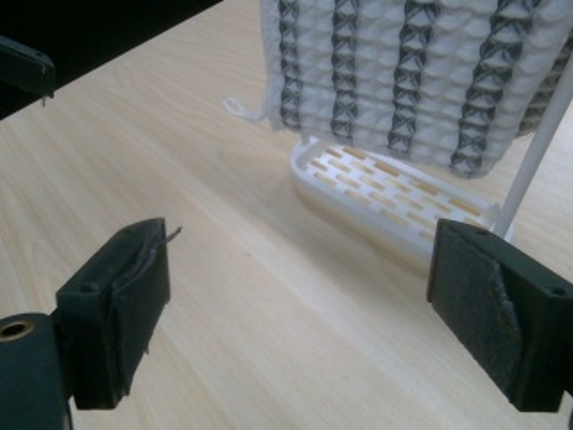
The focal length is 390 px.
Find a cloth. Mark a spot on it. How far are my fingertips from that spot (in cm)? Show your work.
Where the fingertips would meet: pixel (293, 237), depth ≈ 11.2 cm
Cloth: pixel (418, 81), depth ≈ 18.0 cm
Ahead = object depth − fingertip depth = 18.0 − 11.2 = 6.8 cm
Right of the fingertips ≈ 6.4 cm
Down from the fingertips ≈ -6.9 cm
Distance = √(ahead² + right² + down²) = √(6.8² + 6.4² + (-6.9)²) = 11.6 cm
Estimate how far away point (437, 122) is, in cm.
19.1
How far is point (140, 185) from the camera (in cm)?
35.8
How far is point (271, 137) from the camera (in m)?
0.369
